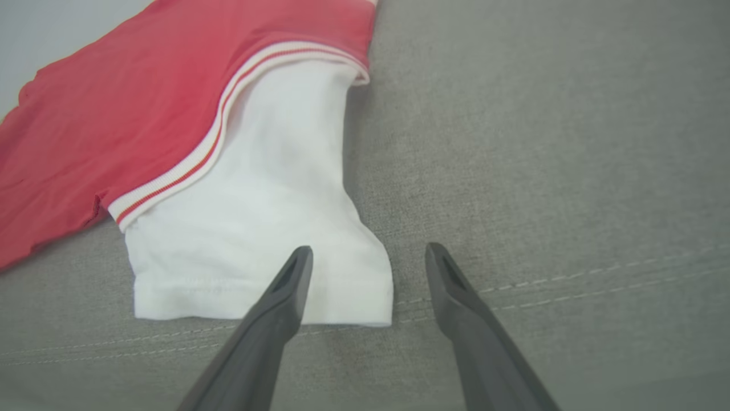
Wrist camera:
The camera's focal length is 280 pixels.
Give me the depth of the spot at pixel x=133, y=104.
Approx. 7.4 inches.
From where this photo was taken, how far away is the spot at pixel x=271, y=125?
Approx. 4.6 inches.
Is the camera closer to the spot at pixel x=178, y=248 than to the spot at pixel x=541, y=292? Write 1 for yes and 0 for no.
0
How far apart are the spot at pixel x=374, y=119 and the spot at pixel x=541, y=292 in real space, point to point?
Approx. 4.0 inches.
